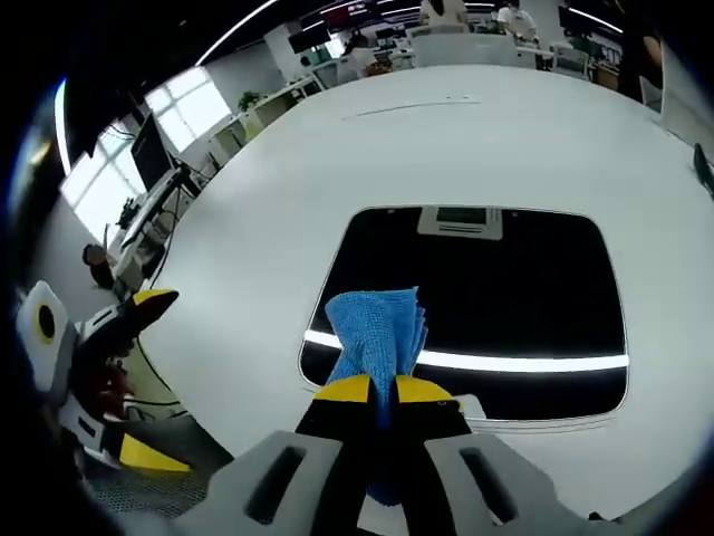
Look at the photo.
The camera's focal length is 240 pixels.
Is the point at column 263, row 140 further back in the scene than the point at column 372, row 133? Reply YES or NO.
YES
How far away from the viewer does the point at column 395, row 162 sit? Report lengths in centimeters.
27.3 centimetres
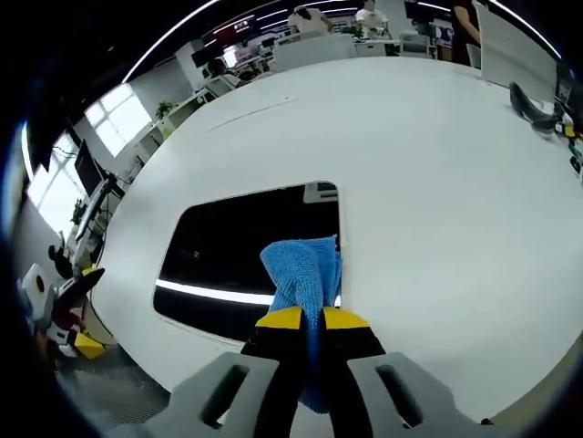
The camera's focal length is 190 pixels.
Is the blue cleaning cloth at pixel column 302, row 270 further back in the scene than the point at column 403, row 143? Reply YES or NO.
NO
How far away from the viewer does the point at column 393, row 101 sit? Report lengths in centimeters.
28.9 centimetres
